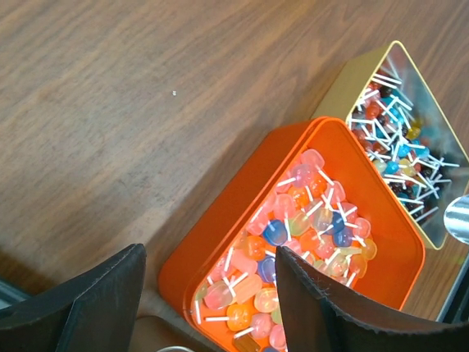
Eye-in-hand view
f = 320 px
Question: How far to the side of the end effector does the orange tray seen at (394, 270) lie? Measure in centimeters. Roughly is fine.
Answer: right: 17 cm

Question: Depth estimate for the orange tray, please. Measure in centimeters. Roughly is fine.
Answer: 31 cm

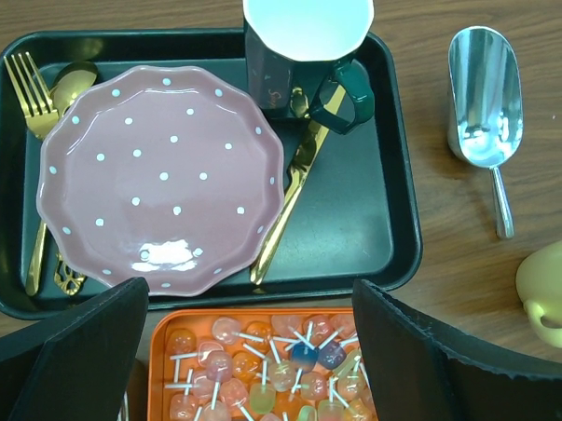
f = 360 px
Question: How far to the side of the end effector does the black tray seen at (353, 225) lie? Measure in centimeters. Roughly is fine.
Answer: right: 8 cm

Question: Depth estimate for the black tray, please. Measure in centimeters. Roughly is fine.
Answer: 32 cm

